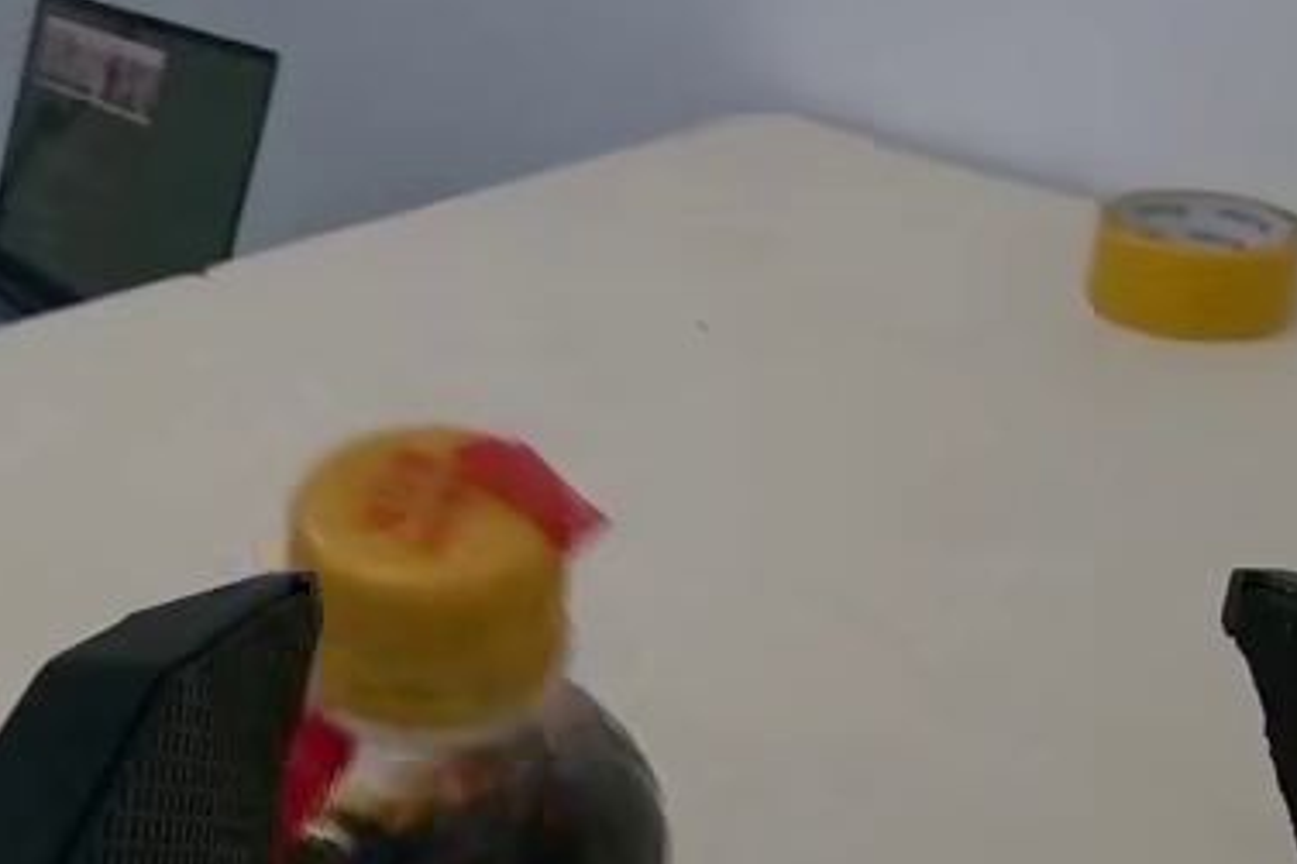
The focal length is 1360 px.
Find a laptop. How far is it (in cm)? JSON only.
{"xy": [139, 122], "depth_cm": 88.6}
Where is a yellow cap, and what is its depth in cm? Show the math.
Location: (442, 590)
Opposite edges: (399, 432), (467, 724)
Size in the image = √((467 - 399)² + (724 - 432)²) = 300 px
Actual size ≈ 3.2 cm
Depth = focal length · actual size / size in the image = 1360 · 3.2 / 300 = 14.5 cm
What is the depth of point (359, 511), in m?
0.137
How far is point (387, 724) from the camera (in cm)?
14.1
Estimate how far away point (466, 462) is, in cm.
14.6
